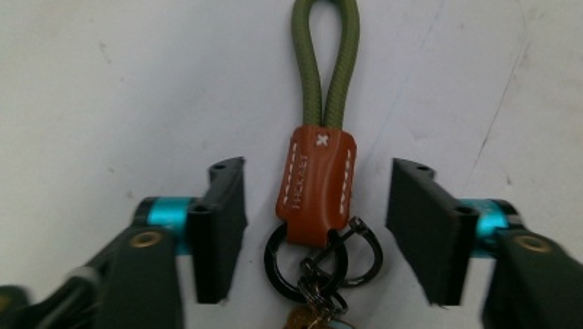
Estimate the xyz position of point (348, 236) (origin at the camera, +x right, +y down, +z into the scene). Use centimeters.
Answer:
(1.9, 2.4, 10.3)

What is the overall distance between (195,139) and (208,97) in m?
0.017

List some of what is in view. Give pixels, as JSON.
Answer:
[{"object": "black rings", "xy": [321, 257]}]

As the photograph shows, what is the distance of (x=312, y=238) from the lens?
0.330 ft

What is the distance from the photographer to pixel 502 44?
130 mm

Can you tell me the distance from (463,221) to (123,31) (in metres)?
0.138

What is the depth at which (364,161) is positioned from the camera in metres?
0.118

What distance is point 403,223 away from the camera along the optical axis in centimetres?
8.6

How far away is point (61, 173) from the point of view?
4.53 inches

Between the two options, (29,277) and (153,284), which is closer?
(153,284)

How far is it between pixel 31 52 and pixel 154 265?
0.402 ft

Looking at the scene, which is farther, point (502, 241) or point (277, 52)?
point (277, 52)

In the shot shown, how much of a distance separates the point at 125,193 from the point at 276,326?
72 millimetres

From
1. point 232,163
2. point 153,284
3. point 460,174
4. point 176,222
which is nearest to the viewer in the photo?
point 153,284

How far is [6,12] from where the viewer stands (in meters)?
0.128

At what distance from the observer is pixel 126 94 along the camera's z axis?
0.122 meters

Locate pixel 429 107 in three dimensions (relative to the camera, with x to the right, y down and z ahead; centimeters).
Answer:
(5.4, -2.2, 12.3)

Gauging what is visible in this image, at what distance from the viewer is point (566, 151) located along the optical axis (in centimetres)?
12.0
